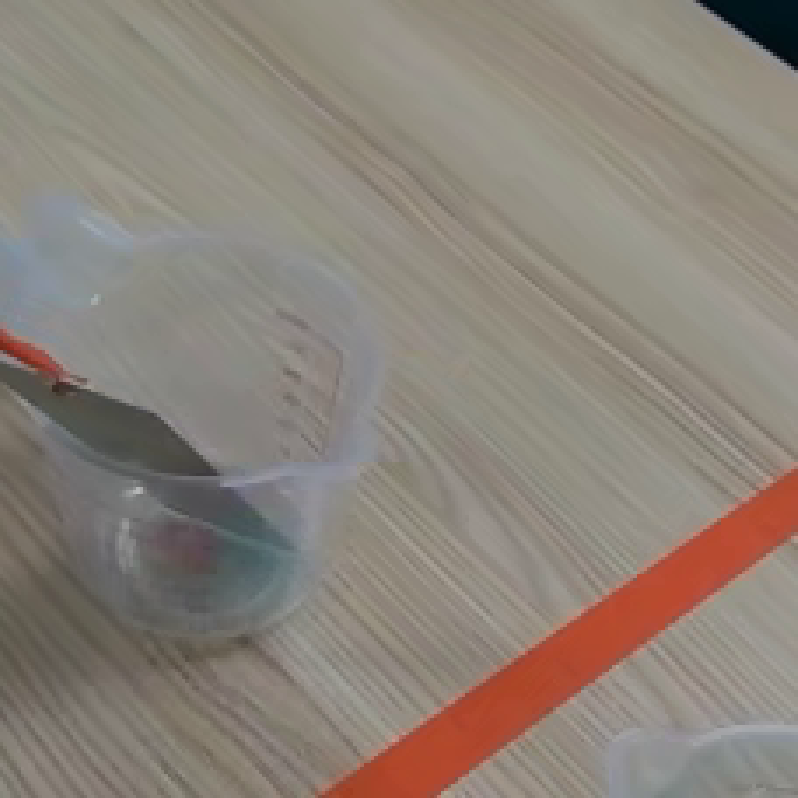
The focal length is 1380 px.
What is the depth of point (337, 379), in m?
0.39
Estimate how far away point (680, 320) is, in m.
0.53
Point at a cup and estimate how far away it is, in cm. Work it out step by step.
Position in the image: (243, 341)
Opposite edges: (144, 236), (286, 613)
Apparent size = √((286 − 144)² + (613 − 236)²) = 403 px
Actual size ≈ 11.2 cm
Distance = focal length × actual size / apparent size = 1380 × 11.2 / 403 = 38.4 cm
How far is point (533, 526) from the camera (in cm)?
44.8
